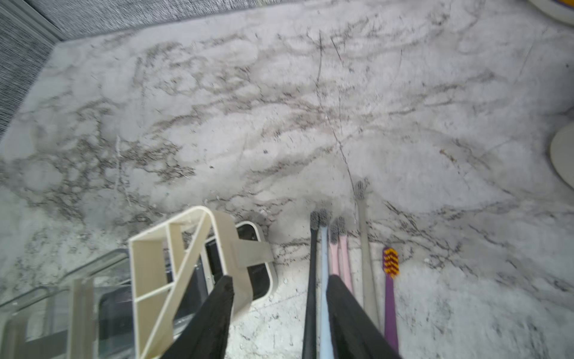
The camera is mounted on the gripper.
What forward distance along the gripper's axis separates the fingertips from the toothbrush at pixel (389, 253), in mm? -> 84 millimetres.
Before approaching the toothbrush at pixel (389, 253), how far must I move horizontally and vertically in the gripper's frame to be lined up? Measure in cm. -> It's 10.8 centimetres right and 6.6 centimetres down.
